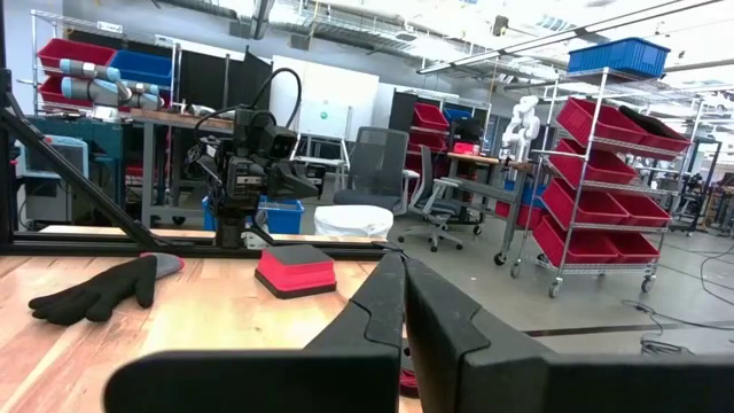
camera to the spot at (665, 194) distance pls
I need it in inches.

The camera is 121.6 in from the spot at (665, 194).

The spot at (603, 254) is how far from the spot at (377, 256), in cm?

Roughly 285.1 cm.

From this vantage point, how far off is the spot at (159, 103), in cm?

261.8 cm or so.

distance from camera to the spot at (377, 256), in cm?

The spot at (377, 256) sits about 83.2 cm away.

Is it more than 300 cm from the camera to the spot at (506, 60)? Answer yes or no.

Yes

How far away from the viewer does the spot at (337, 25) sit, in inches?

203.9 in, roughly.

